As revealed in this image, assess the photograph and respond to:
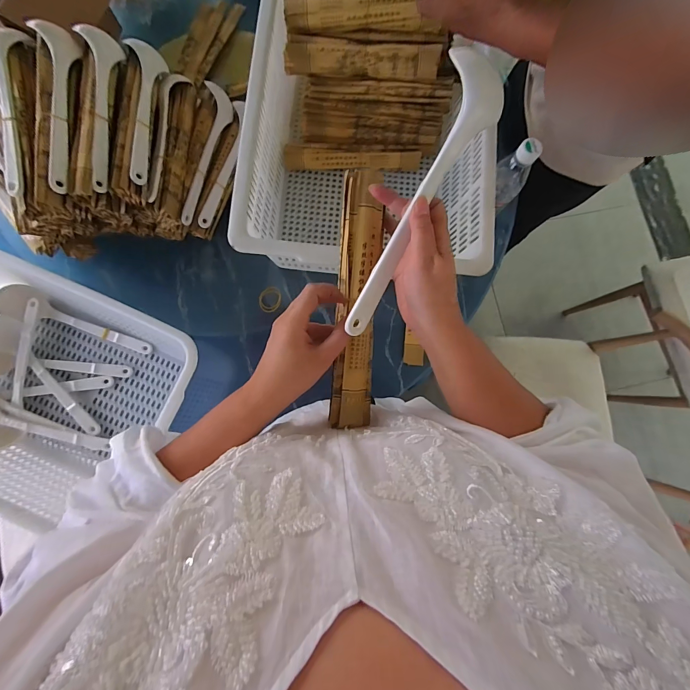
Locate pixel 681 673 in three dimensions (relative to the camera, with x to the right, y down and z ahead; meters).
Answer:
(0.146, 0.143, 0.149)

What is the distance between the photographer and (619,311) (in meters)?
1.443

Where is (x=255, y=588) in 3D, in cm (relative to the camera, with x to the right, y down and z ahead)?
(-4.8, 13.1, 18.4)

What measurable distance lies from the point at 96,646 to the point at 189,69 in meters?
0.924

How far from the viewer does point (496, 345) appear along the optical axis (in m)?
1.040

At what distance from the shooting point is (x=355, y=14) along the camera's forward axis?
57.5 centimetres

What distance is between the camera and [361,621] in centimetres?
16.8

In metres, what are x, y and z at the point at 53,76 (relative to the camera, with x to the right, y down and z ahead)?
(-0.418, -0.386, 0.492)

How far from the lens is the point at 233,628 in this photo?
0.167 metres

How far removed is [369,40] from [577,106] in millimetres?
401

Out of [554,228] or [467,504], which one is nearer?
[467,504]

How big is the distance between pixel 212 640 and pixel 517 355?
106.2cm

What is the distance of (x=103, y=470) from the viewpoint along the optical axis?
343 mm

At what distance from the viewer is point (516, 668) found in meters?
0.150

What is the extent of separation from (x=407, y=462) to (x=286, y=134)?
0.691 meters

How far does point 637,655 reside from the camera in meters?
0.154

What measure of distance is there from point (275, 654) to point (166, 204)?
0.594 m

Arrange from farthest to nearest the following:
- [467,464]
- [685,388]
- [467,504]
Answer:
1. [685,388]
2. [467,464]
3. [467,504]

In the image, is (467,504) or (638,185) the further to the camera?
(638,185)

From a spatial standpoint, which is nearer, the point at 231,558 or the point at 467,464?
the point at 231,558

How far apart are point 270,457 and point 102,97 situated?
23.70 inches

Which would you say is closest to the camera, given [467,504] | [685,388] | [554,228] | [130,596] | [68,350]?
[130,596]

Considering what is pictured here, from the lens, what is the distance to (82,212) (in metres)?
0.530
